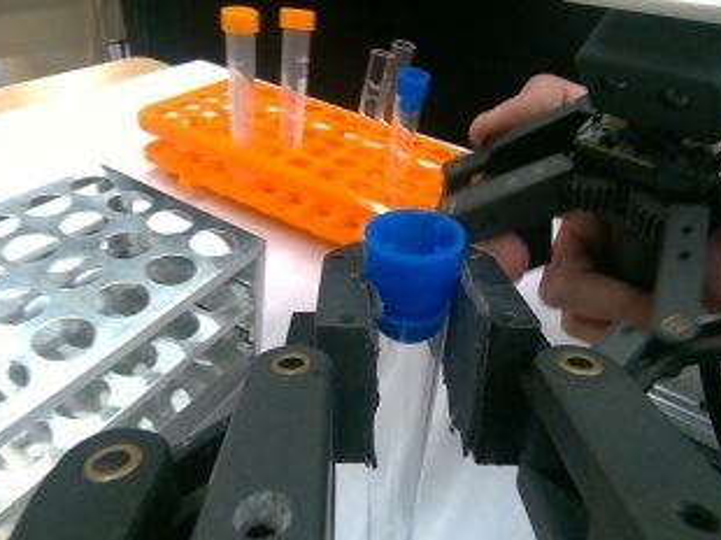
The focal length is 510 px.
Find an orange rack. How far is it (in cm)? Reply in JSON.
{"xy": [317, 185], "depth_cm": 31.5}
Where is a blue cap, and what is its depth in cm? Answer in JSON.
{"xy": [412, 238], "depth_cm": 11.3}
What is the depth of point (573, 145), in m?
0.197
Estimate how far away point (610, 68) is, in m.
0.157
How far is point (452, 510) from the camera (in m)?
0.212
